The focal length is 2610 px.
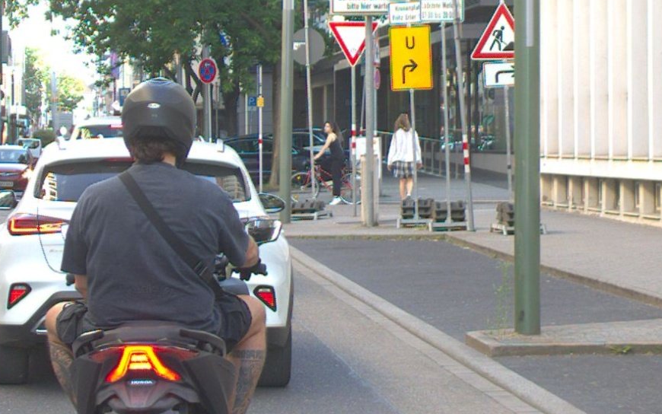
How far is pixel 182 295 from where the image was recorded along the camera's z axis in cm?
874

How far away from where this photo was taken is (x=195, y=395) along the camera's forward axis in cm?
847

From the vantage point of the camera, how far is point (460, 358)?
1828 centimetres

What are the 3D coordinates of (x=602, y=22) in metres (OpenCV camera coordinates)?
(4.03, -2.73, 38.97)

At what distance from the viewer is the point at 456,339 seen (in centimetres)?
1925

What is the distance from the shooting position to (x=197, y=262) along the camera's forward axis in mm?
8747

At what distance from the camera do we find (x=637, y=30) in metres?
36.4

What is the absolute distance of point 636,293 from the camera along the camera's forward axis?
23.4m

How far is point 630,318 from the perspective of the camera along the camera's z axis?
68.5 ft

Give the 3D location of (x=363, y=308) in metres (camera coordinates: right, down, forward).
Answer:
(0.29, 0.89, 22.95)

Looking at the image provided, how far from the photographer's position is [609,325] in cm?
2029
